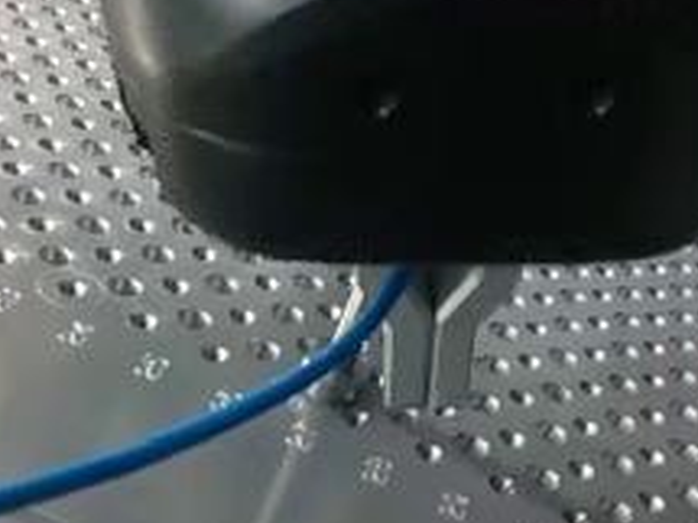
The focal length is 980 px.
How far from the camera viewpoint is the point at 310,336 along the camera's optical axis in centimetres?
26.9

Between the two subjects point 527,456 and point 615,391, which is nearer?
point 527,456

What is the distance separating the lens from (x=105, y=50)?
14.97 inches

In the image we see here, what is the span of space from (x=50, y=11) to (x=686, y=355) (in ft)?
0.88

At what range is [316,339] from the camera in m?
0.27

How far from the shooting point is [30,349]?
229 mm

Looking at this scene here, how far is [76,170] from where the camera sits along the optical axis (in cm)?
30.0

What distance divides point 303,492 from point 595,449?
0.09 m

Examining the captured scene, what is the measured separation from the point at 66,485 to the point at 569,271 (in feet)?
0.69

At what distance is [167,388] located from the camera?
0.23 m

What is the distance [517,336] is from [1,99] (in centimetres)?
17.9

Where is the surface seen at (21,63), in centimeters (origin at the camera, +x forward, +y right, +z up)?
(34.4, -11.2, 6.7)

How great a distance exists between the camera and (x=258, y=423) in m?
0.23

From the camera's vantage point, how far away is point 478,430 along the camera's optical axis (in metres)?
0.26

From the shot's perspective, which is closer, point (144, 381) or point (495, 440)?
point (144, 381)

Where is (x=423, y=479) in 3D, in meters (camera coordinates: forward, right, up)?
(0.235, 0.018, -0.053)

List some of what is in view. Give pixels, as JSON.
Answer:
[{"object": "blue cable", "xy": [60, 482]}]

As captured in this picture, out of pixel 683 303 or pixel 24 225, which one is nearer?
pixel 24 225
